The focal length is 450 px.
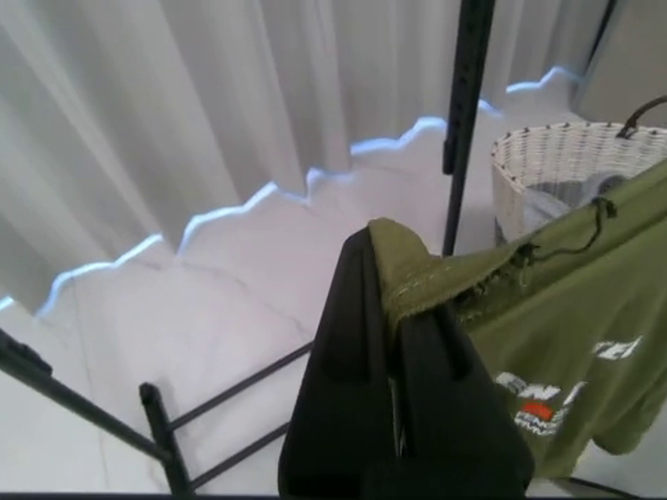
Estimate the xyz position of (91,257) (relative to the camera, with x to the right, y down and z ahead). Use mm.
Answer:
(-701, 22, 1305)

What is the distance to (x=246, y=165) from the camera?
4.421 ft

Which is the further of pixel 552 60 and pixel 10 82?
pixel 552 60

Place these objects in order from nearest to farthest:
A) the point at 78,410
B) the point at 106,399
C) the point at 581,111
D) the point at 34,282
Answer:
the point at 78,410 → the point at 106,399 → the point at 34,282 → the point at 581,111

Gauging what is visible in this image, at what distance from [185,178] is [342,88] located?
510 mm

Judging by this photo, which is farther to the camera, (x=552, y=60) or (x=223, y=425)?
(x=552, y=60)

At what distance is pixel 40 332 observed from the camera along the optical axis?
3.964 feet

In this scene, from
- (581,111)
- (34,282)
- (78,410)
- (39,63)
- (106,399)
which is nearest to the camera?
(78,410)

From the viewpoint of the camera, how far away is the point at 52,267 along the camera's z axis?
1.273m

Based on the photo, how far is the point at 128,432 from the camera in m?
0.785

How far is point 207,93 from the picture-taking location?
113.1cm

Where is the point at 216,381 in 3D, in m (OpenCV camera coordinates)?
(-0.276, 0.310, 1.065)

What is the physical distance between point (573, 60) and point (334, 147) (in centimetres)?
99.7

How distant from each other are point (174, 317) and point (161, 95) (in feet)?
1.848

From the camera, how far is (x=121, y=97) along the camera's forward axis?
1039mm

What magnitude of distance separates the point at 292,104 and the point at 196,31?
30.9 centimetres

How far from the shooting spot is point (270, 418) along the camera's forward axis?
3.267 ft

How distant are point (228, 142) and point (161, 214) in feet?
0.901

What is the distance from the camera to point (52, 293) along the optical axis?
1279 millimetres

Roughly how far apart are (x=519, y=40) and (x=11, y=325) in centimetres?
178.2

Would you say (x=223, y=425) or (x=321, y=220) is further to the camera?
(x=321, y=220)

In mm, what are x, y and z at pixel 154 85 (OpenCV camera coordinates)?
(-421, -390, 1063)

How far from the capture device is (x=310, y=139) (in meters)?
1.357
